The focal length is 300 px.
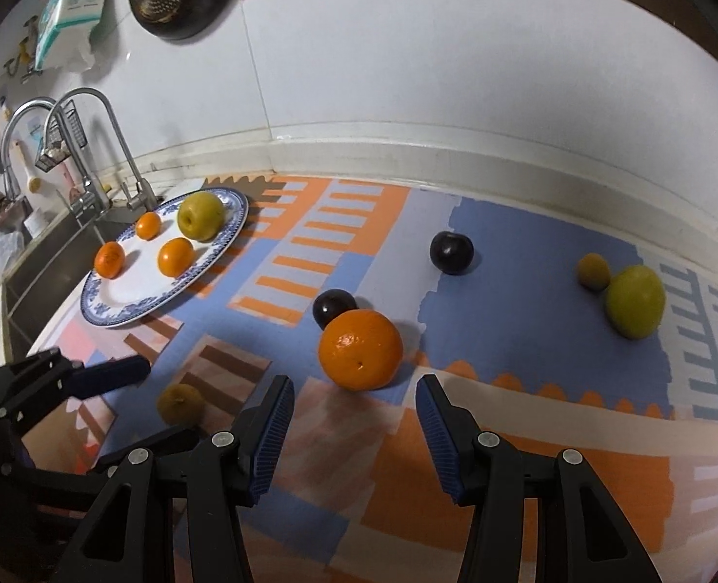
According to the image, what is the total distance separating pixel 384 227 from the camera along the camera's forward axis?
0.816 feet

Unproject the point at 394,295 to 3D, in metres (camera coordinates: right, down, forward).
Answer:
(0.023, 0.003, 0.196)

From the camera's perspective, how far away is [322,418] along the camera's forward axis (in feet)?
0.467

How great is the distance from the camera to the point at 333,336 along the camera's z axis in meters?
0.138

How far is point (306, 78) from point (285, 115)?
0.196 ft

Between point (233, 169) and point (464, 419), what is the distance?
0.431 meters

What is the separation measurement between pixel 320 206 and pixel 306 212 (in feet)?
0.050

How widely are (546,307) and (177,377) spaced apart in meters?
0.249

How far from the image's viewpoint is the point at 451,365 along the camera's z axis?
15.6 cm

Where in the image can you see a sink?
(52,248)

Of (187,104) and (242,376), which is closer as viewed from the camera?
(242,376)

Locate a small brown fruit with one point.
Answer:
(593, 270)

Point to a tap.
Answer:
(118, 133)

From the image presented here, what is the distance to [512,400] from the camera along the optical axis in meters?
0.136

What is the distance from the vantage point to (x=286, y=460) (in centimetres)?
12.8

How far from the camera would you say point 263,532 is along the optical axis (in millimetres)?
101

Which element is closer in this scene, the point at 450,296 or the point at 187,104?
the point at 450,296

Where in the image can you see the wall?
(196,75)

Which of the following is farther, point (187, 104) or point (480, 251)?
point (187, 104)

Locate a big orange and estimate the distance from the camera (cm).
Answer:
(360, 348), 13.2 cm

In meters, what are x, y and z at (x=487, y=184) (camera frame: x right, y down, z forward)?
(0.130, -0.109, 0.272)

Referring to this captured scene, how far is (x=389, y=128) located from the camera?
0.286 meters

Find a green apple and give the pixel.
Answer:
[635,301]
